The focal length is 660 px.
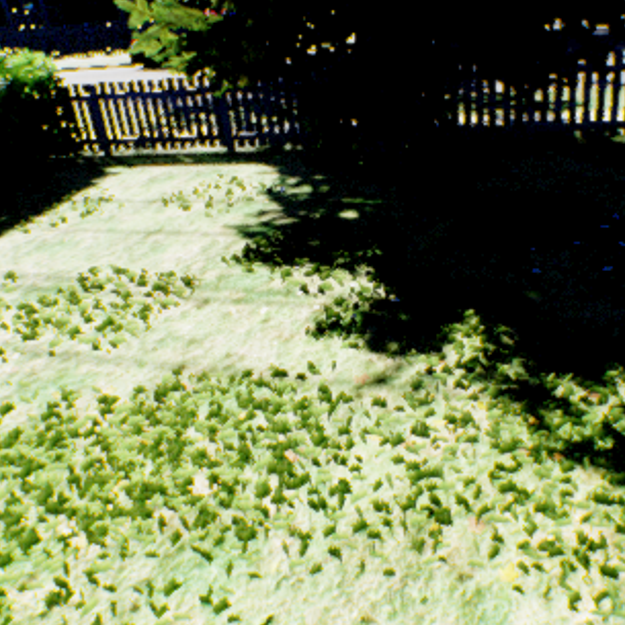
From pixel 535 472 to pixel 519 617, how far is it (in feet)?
3.08

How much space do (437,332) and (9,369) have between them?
3598 mm

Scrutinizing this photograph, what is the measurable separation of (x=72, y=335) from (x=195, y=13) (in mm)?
4752

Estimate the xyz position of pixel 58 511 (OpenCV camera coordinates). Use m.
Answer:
(-1.52, 1.18, 4.09)

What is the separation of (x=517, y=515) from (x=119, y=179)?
881 centimetres

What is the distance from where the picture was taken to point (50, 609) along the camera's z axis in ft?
11.5

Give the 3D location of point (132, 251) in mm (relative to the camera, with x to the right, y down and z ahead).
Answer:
(-2111, -748, 7749)

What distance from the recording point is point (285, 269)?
6.59 m

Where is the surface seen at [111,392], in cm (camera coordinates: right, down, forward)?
(-154, 60, 517)

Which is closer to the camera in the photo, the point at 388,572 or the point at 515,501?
the point at 388,572

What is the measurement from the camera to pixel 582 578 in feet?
10.6

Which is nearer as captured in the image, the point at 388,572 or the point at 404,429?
the point at 388,572

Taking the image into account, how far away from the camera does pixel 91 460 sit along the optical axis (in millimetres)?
4409

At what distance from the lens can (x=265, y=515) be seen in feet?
12.6

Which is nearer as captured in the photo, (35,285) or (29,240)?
(35,285)

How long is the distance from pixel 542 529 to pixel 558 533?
0.31ft

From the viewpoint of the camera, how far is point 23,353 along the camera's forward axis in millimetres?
5851

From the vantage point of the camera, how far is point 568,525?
3.53m

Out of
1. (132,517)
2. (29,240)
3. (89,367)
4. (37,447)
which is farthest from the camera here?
(29,240)

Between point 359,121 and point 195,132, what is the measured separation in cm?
538

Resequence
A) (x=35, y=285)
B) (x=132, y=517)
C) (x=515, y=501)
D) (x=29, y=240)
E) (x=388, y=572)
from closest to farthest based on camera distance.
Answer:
(x=388, y=572) < (x=515, y=501) < (x=132, y=517) < (x=35, y=285) < (x=29, y=240)

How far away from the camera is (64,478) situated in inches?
172

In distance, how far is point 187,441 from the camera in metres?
4.49
